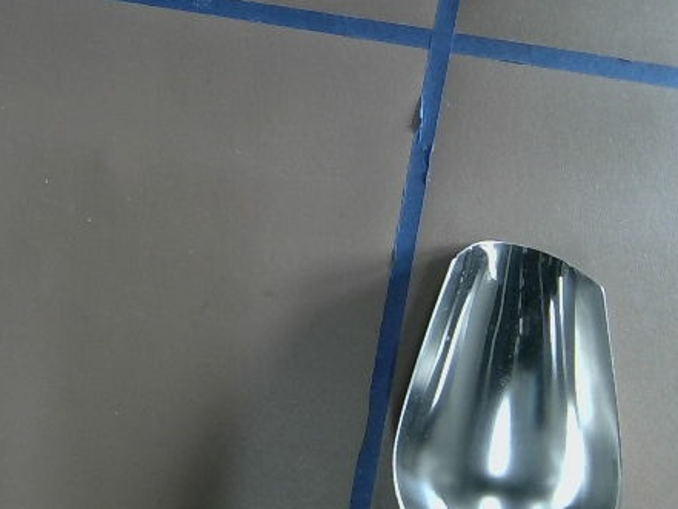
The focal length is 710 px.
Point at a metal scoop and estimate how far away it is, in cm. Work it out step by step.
Position in the image: (509, 409)
Opposite edges: (403, 402), (615, 402)
Size in pixels = 615 - 403 = 212 px
Actual size ≈ 9.7 cm
Distance = focal length × actual size / size in pixels = 710 × 9.7 / 212 = 32.5 cm
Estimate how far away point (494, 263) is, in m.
0.343
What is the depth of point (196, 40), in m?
0.364
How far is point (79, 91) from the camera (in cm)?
36.7
